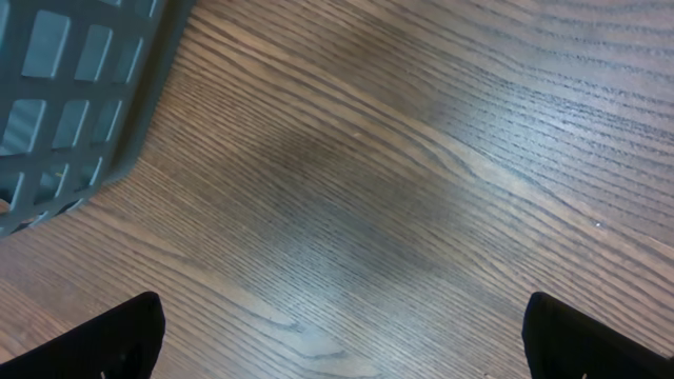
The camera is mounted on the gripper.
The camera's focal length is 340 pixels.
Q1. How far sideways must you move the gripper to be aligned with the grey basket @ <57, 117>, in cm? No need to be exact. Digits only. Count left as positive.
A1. +12

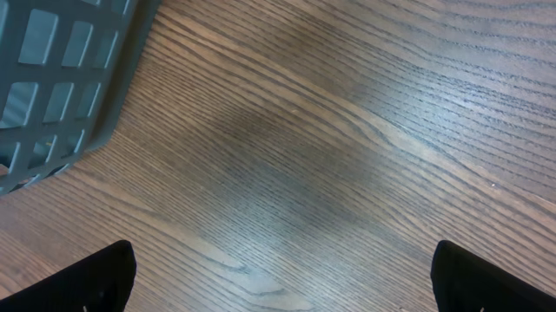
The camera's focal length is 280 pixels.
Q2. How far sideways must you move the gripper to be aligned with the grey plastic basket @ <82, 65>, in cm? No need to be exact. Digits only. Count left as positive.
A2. +12

